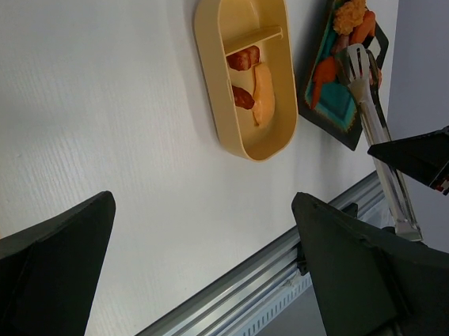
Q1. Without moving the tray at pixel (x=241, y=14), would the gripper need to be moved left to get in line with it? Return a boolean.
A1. false

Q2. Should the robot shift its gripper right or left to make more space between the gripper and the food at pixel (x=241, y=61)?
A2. left

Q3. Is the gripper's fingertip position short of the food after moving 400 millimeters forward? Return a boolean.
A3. false

